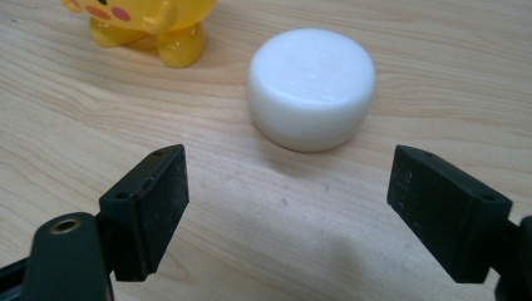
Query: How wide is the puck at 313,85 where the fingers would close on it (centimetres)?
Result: 5.9 centimetres
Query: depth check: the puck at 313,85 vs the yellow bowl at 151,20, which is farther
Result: the yellow bowl
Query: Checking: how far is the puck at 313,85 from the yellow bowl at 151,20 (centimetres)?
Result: 10.0 centimetres
